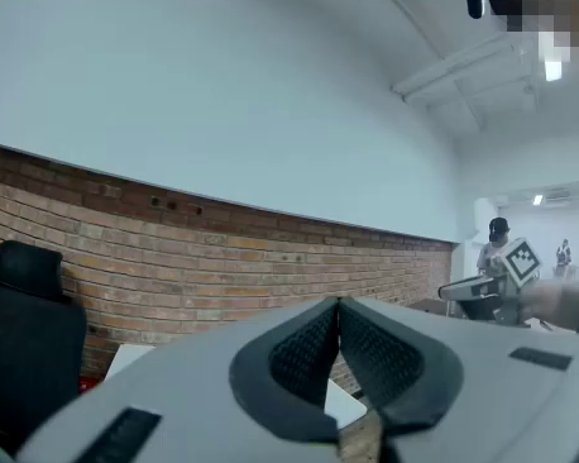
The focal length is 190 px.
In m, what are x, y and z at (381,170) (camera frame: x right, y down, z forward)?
(0.640, -0.430, 1.192)

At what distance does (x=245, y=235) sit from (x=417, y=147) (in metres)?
1.745

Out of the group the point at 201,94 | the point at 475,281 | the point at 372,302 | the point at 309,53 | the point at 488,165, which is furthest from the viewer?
the point at 488,165

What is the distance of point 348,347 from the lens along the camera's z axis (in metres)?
0.099

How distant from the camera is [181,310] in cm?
82.2

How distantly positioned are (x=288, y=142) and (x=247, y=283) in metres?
0.728

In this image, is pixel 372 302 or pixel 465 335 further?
pixel 372 302

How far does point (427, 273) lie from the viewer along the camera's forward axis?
1778 millimetres

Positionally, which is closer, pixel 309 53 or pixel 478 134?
pixel 309 53

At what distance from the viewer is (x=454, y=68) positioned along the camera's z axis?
912 mm

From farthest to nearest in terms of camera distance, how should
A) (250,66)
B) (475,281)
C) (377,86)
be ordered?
(377,86) > (250,66) > (475,281)

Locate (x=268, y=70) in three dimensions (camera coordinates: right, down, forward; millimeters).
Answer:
(-150, -838, 813)

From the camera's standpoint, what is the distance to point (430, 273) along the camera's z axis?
1800mm

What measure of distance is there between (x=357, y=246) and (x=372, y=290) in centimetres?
39.0

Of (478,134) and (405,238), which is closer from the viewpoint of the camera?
(405,238)

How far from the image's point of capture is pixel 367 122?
1.136 meters

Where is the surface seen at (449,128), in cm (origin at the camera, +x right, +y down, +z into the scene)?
(231.3, -149.7, 192.4)

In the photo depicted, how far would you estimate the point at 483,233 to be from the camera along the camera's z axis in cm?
212.2

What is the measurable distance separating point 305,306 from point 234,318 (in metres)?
0.951

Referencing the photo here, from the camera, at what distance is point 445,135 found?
188.8 cm

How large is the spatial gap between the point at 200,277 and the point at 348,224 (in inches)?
32.02

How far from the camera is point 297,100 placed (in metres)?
0.895

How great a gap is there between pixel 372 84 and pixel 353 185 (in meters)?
0.969
